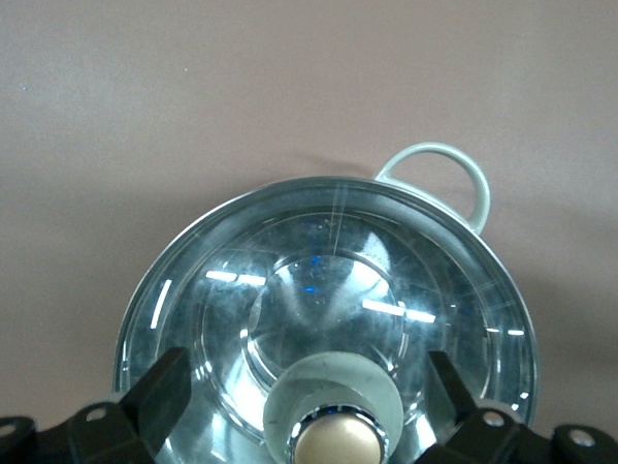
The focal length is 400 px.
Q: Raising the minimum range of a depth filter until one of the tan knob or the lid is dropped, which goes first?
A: the tan knob
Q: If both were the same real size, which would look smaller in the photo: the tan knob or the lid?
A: the lid
